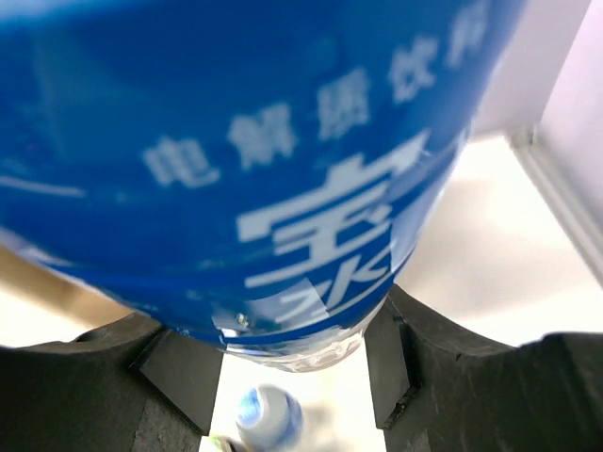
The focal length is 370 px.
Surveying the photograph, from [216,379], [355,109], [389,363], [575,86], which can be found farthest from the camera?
[575,86]

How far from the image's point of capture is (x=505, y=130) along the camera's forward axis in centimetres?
74.1

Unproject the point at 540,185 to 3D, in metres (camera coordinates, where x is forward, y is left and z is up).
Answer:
(0.678, -0.427, 0.070)

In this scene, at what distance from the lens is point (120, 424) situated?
0.218 ft

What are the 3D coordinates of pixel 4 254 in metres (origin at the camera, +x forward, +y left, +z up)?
(0.362, 0.301, -0.030)

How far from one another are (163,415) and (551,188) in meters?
0.765

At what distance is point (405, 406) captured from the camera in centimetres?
7.4

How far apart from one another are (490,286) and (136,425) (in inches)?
23.49

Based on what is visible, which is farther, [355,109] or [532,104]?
[532,104]

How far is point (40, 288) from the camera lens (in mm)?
400

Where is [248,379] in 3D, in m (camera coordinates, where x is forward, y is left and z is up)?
(0.561, 0.093, -0.236)

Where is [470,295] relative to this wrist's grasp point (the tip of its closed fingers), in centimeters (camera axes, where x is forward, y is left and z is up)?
(42.2, -25.5, -9.2)

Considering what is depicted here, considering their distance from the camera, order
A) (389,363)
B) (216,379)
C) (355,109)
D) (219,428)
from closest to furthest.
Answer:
(355,109), (389,363), (216,379), (219,428)

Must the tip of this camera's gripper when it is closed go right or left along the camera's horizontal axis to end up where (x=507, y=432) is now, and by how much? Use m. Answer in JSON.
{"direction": "right", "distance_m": 0.028}

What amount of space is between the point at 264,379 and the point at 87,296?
27.4 centimetres

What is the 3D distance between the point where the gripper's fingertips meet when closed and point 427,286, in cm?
49.0

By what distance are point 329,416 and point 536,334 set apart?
0.317m

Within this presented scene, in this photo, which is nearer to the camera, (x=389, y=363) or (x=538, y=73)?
(x=389, y=363)

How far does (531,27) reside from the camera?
56.6cm

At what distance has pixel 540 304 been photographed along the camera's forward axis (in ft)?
1.789

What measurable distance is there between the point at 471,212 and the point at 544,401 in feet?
2.220

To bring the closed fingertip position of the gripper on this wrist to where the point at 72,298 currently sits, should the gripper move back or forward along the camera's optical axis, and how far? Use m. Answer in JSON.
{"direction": "forward", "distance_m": 0.287}

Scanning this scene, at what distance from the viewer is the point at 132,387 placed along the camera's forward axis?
6.6cm

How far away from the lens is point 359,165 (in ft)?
0.159

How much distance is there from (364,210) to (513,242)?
64.7 centimetres

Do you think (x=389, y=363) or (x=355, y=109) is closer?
(x=355, y=109)

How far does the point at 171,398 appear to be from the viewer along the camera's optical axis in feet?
0.275
